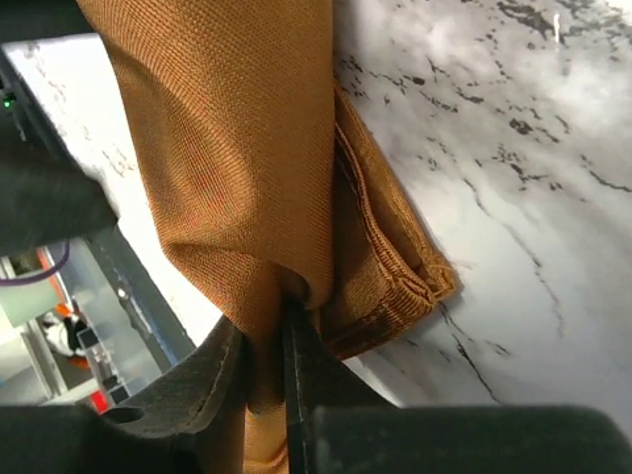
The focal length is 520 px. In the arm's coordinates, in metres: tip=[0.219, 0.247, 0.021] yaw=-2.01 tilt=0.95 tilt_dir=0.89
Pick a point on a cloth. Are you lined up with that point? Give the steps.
Cloth: pixel (277, 198)
Where the gripper would land if lowered straight down: (301, 297)
Offset right in the image ≈ 0.018 m (as if seen from straight overhead; perspective puts the point's pixel left of the landing spot)
Offset up in the image ≈ 0.053 m
Image right, in the arm's axes = (cos(yaw), sin(yaw)) = (cos(-2.01), sin(-2.01)) = (-0.425, -0.905)
Image up, in the arm's axes = (-sin(yaw), cos(yaw)) = (0.905, -0.425)
Move = offset right · image right + offset up · image up = 0.018 · (-0.425, -0.905) + 0.053 · (0.905, -0.425) = (0.040, -0.039) m
New position = tip + move = (0.219, 0.247) + (0.040, -0.039) = (0.259, 0.208) m
Length of the move = √(0.040² + (-0.039)²) = 0.056 m
Lined up (within 0.02 m)? 0.056 ≥ 0.02, so no
